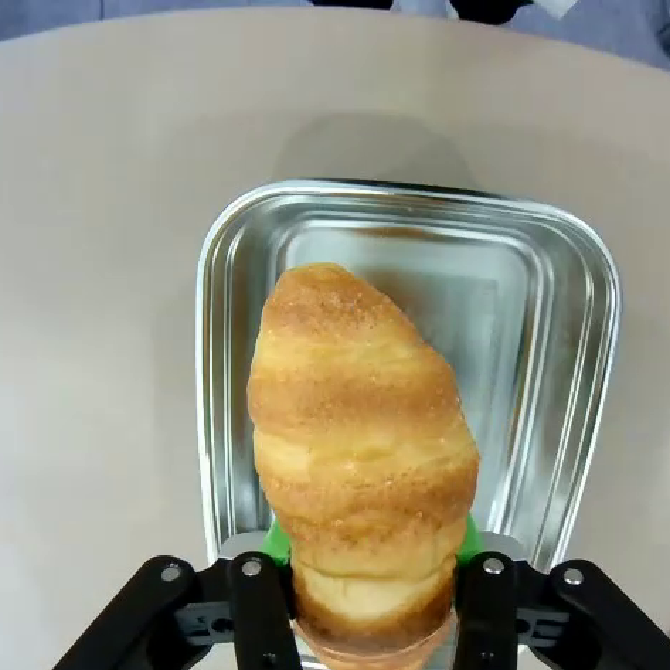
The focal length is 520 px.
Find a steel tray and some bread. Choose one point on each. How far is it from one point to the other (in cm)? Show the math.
Steel tray: pixel (577, 370), depth ≈ 16.2 cm
Bread: pixel (364, 453), depth ≈ 9.8 cm
Difference across the image ≈ 6.9 cm
Depth difference = 16.2 - 9.8 = 6.4 cm
Straight-line distance = √(difference across the image² + depth difference²) = √(6.9² + 6.4²) = 9.4 cm
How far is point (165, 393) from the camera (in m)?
0.218
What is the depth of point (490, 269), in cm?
19.2
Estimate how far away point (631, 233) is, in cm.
18.8
